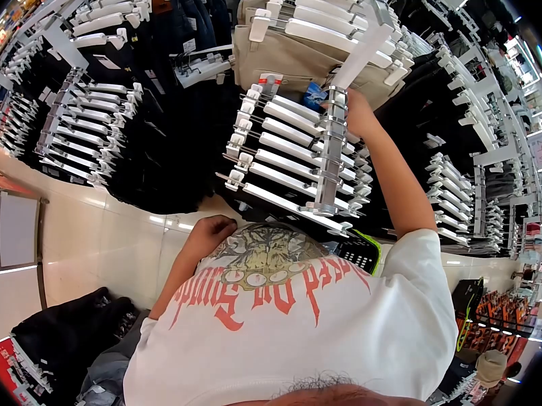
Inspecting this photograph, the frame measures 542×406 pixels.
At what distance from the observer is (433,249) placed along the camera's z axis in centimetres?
26.5

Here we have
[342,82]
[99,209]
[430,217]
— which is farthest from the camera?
[99,209]

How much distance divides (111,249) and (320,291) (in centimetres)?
176.3

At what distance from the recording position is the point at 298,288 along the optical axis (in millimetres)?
225

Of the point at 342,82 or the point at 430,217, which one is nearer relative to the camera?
the point at 342,82

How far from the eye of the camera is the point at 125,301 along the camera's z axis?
1255 millimetres

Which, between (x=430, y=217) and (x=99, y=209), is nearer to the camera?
(x=430, y=217)

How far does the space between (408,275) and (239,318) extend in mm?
220

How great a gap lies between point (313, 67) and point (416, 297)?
404 mm

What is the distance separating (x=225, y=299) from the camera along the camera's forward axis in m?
0.221

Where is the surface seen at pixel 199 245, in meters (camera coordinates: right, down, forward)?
(-0.146, 0.088, 0.400)

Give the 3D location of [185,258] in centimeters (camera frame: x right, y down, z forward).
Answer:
(-17.5, 11.5, 39.0)

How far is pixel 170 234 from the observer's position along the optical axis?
54.44 inches

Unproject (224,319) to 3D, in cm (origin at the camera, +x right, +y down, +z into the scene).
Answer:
(-4.8, 12.3, 19.0)

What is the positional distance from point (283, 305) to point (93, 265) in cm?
213.7

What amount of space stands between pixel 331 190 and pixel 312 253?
15.7 centimetres

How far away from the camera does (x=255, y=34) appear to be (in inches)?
9.42

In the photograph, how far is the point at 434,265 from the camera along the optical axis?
0.233 metres

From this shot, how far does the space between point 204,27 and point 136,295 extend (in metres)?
1.774

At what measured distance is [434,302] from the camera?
0.169 metres

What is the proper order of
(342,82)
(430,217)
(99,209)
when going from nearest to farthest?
(342,82), (430,217), (99,209)

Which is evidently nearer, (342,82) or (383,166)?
(342,82)

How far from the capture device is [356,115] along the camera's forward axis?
0.357 meters
